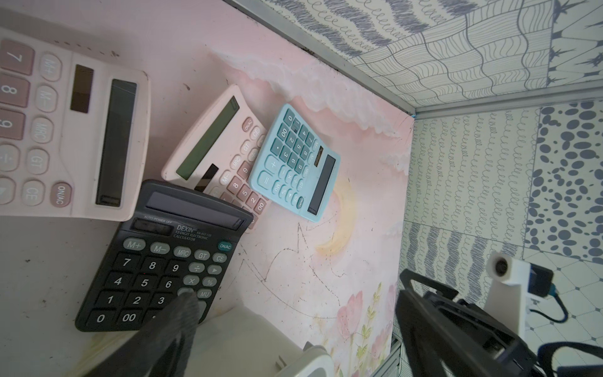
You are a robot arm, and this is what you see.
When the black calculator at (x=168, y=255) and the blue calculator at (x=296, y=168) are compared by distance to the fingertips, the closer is the black calculator.
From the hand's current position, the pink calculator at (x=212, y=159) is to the left.
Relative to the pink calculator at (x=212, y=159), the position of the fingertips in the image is lower.
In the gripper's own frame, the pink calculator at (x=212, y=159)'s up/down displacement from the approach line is 0.6cm up.
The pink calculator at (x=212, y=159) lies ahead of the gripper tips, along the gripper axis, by 15.5cm.
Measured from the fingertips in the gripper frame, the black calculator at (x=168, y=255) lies 13.2cm left, 7.1cm down and 10.0cm forward.
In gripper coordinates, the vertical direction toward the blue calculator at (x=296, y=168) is down.
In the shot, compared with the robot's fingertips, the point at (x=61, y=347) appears lower.
